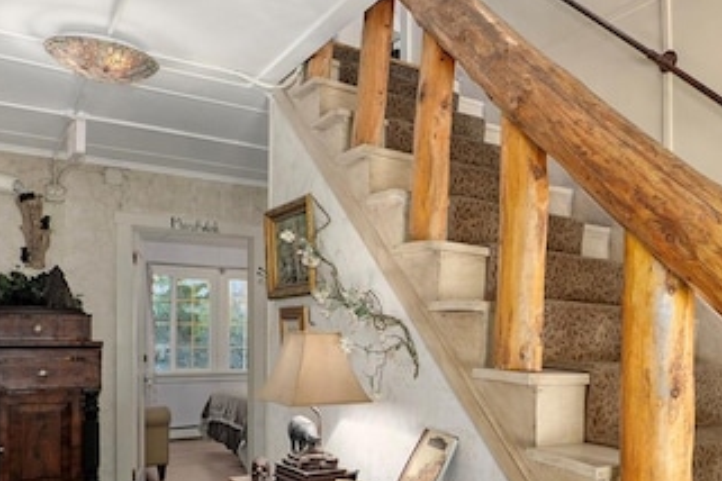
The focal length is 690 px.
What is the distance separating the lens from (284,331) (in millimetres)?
3430

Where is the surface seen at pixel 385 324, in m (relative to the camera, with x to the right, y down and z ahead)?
(0.09, 0.29, 2.40)

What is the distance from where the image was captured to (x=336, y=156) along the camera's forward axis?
9.70ft

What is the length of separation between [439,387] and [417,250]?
18.1 inches

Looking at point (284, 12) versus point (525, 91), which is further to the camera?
point (284, 12)

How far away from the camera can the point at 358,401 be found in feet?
7.46

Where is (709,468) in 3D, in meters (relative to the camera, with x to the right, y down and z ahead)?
(0.93, 0.61, 1.66)

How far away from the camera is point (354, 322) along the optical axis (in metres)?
2.72

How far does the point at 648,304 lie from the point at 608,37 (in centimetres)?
213

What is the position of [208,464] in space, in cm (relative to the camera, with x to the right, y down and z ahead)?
(-160, 241, 757)

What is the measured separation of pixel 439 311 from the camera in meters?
2.17

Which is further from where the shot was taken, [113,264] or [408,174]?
[113,264]

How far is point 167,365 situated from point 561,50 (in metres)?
7.85

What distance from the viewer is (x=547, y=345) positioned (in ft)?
6.85

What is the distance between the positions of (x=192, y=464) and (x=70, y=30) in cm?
546

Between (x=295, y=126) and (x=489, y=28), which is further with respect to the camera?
(x=295, y=126)

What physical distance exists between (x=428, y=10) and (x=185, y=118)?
7.74ft

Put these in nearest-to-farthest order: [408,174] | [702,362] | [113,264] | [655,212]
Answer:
[655,212] < [702,362] < [408,174] < [113,264]

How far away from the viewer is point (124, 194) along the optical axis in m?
5.68

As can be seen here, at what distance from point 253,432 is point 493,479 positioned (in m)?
3.93

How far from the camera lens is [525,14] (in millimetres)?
3691

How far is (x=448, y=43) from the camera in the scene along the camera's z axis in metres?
2.31

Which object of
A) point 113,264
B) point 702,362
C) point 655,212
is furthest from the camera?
point 113,264
